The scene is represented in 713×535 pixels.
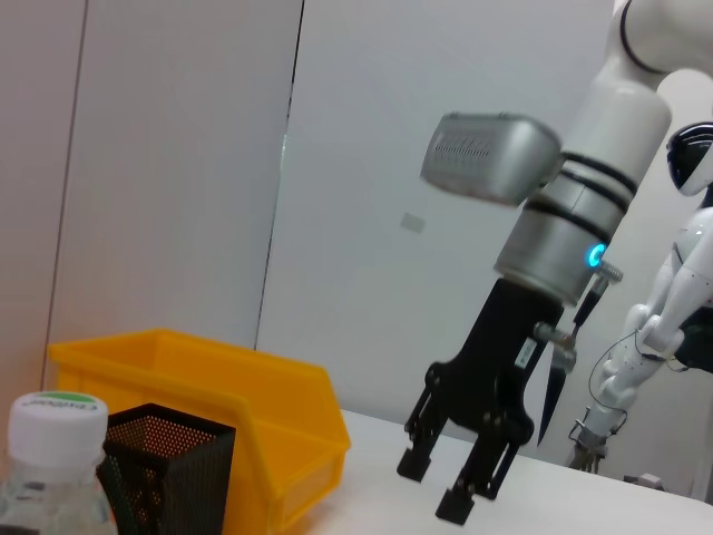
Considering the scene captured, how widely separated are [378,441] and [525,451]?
0.696 ft

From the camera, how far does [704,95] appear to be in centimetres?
241.5

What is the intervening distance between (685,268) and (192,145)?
1600 millimetres

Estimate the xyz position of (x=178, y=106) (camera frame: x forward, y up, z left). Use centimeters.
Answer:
(69.7, 16.8, 17.4)

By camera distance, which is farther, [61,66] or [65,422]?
[61,66]

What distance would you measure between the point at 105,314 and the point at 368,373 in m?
0.401

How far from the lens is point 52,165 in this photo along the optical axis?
0.549 metres

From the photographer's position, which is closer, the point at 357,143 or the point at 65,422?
the point at 65,422

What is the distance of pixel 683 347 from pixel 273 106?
153.8cm

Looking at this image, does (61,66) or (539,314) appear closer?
(539,314)

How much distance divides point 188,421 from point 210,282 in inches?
14.73

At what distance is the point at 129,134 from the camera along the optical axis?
2.071 ft

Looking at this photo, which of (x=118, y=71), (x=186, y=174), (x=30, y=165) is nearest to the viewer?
(x=30, y=165)

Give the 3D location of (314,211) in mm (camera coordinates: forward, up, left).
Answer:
(939, 82, 48)

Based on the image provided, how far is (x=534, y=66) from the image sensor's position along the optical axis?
33.67 inches

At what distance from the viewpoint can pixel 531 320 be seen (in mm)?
461

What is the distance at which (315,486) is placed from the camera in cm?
54.4

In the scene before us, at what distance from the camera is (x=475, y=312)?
892mm

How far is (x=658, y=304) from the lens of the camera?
211.6 centimetres

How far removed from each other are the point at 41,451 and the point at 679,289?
1934 millimetres

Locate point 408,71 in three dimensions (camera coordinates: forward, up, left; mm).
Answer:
(896, 261, -78)

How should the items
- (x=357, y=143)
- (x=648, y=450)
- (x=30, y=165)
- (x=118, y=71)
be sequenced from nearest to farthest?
(x=30, y=165) < (x=118, y=71) < (x=357, y=143) < (x=648, y=450)

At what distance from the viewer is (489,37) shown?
86.7 cm
